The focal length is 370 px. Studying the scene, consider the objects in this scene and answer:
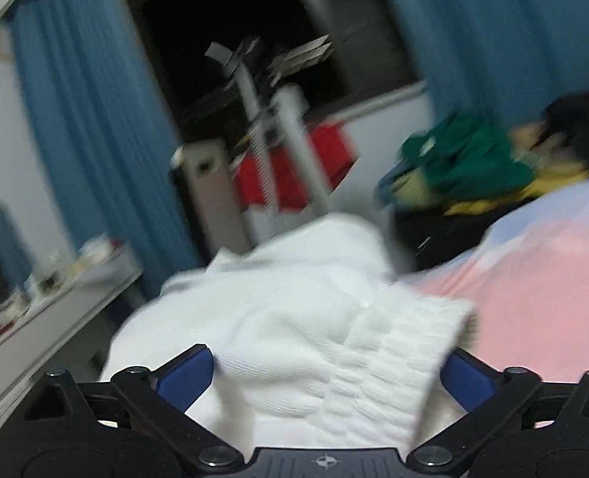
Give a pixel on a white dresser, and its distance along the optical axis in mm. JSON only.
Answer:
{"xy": [42, 312], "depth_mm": 1120}

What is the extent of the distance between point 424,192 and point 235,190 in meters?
0.638

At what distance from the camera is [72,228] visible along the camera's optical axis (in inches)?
72.35

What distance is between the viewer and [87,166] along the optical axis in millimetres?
1768

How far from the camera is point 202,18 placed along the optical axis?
5.803ft

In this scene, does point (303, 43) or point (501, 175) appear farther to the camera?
point (303, 43)

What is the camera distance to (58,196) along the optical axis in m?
1.799

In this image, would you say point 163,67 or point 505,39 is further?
point 163,67

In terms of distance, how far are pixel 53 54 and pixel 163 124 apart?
925 mm

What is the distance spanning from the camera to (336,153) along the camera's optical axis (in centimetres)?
122.0

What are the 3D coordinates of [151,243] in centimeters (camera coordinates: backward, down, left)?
(-182.0, 1.8, 74.3)

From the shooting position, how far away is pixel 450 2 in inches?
52.00

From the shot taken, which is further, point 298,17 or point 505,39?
point 298,17

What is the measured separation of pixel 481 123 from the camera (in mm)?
1216

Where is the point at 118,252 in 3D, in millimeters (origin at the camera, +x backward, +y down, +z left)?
(-1646, 53, 850)

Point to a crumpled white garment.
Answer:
[294,327]

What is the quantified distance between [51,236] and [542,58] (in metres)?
2.637

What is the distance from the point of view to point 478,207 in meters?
1.039

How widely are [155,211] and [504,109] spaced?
5.672 ft
